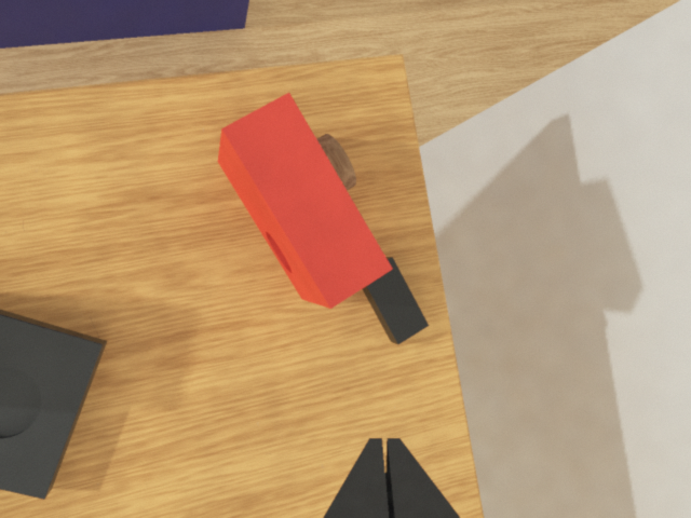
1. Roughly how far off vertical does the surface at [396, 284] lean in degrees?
90°
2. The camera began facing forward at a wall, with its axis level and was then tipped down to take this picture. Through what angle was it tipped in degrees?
76°
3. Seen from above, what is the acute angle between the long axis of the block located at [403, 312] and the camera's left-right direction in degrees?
61°
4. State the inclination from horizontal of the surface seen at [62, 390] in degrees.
0°
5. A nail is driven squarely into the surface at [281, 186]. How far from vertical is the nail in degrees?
0°
